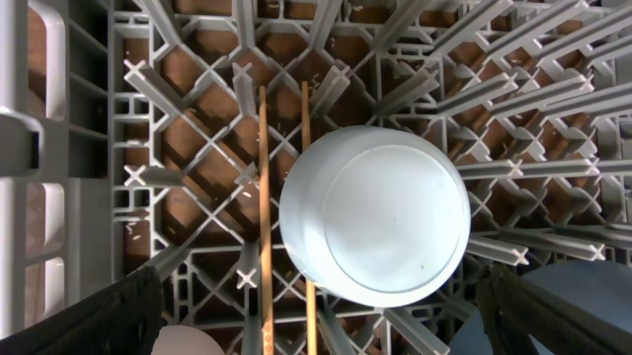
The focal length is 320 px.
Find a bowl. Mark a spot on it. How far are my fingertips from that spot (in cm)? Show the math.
Where the fingertips would meet: at (312, 293), depth ≈ 9.5 cm
Bowl: at (375, 213), depth ≈ 17.3 cm
Forward = object depth - fingertip depth = 17.3 - 9.5 = 7.8 cm
Right of the fingertips ≈ 3.4 cm
Down from the fingertips ≈ -1.5 cm
Distance = √(forward² + right² + down²) = √(7.8² + 3.4² + (-1.5)²) = 8.6 cm
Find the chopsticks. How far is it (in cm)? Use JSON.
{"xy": [263, 197], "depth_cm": 23.3}
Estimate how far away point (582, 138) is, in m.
0.281
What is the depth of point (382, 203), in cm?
17.3
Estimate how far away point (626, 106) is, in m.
0.264
